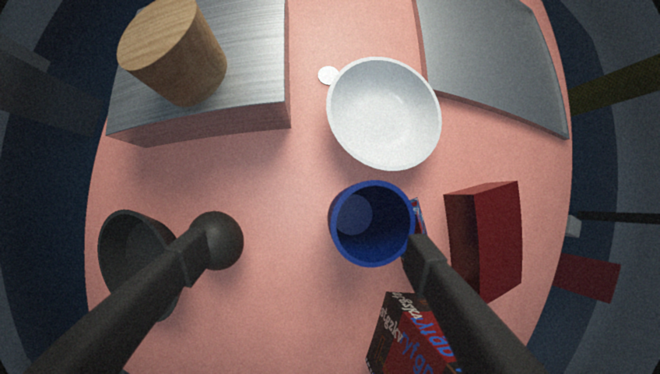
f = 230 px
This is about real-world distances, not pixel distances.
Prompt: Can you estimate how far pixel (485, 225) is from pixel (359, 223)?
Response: 99 mm

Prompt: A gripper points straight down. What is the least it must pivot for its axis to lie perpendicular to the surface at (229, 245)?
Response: 51°

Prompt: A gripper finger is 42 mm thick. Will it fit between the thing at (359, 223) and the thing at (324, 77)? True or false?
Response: true

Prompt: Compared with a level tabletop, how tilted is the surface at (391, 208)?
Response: 87°

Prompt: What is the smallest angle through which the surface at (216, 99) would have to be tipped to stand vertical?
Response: 90°

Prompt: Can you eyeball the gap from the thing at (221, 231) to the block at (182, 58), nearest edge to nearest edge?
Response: 59 mm

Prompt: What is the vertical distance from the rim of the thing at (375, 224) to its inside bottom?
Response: 61 mm

